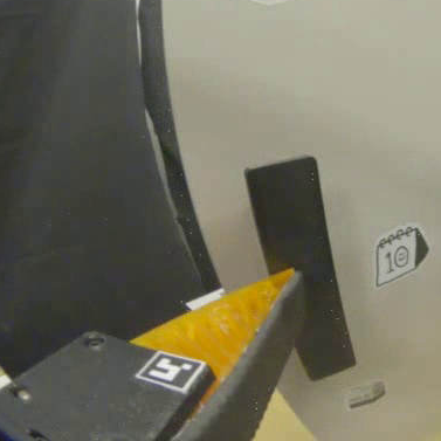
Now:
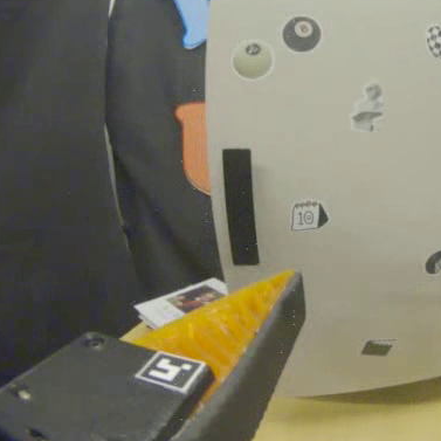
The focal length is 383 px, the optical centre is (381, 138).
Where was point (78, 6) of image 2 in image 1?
[101, 0]
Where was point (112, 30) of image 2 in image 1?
[143, 20]
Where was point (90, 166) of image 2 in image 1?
[137, 160]
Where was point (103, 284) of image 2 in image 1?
[163, 279]
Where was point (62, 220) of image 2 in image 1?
[113, 218]
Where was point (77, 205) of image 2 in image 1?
[128, 201]
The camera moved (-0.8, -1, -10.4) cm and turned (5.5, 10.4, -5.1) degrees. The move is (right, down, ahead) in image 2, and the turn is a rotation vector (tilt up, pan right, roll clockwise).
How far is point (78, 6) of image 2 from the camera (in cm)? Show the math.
In image 1: (101, 0)
Lens distortion: too large to triangulate
Depth by eye: about 84.8 cm
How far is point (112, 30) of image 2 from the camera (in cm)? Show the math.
In image 1: (143, 20)
Lens distortion: too large to triangulate
Depth by eye: about 99.1 cm
